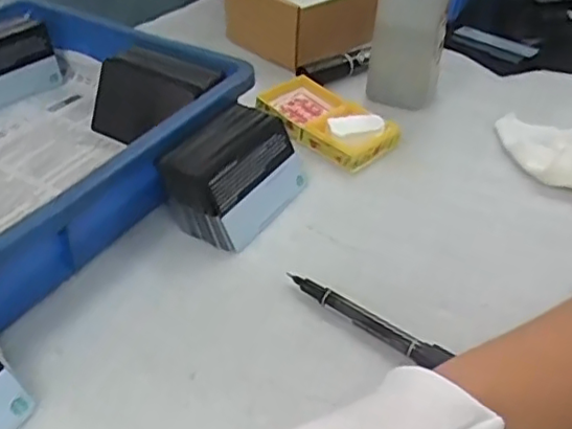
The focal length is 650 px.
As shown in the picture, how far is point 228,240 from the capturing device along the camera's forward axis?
40.7 cm

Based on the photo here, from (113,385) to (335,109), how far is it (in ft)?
0.935

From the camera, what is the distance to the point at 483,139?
1.649ft

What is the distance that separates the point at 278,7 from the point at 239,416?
0.355m

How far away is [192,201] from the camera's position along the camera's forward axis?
1.313 ft

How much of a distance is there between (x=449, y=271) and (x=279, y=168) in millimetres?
130

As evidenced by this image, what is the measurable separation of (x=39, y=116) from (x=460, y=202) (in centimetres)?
32.4

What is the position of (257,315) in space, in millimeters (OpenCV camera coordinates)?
(-16, 58, 376)

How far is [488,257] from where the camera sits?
16.50 inches

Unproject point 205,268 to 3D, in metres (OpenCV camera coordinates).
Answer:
(-0.049, 0.033, 0.403)

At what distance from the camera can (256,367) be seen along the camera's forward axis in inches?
13.68

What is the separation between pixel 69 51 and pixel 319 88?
0.681ft

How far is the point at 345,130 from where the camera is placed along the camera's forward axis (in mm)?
485

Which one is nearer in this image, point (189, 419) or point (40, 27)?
point (189, 419)

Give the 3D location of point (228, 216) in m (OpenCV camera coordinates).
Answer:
(-0.035, 0.001, 0.406)

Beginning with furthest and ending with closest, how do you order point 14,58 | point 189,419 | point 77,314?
point 14,58 → point 77,314 → point 189,419

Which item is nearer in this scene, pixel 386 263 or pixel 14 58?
pixel 386 263

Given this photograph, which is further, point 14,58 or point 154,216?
point 14,58

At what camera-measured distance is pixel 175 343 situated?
35.2 centimetres

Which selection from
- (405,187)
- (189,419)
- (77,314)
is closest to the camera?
(189,419)

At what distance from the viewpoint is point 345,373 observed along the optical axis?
1.140 ft

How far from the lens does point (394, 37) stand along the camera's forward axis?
51.5 centimetres

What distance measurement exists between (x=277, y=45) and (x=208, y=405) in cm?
35.6
